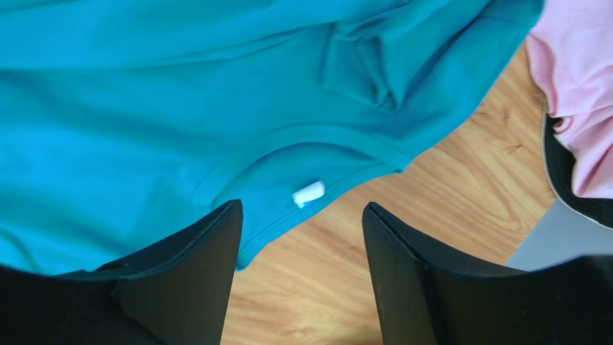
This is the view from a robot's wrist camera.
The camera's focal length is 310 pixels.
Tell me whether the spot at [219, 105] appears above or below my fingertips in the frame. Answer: The spot at [219, 105] appears above the fingertips in the frame.
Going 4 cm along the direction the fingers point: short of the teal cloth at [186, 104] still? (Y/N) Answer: Y
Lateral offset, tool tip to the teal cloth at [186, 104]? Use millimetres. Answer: 80 mm left or so.
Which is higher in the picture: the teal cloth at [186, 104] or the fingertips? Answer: The teal cloth at [186, 104] is higher in the picture.
